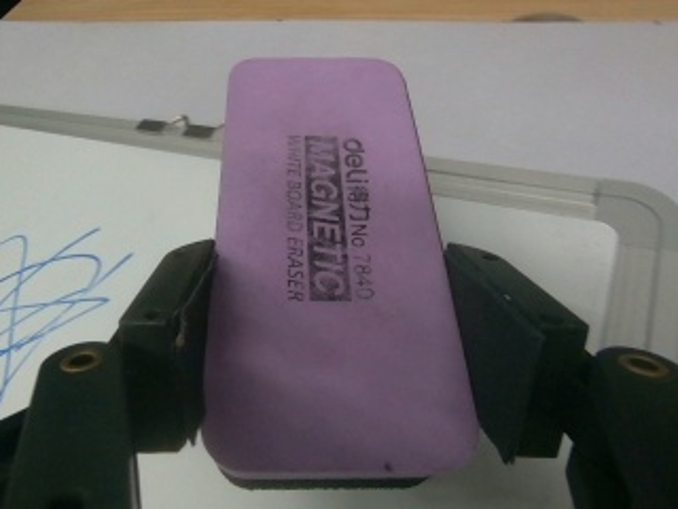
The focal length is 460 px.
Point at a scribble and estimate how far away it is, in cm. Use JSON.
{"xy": [24, 314], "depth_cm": 20.8}
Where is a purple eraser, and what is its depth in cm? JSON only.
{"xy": [342, 406], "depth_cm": 8.1}
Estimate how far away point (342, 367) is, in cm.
8.4
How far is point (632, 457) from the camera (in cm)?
5.1
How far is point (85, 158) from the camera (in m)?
0.259
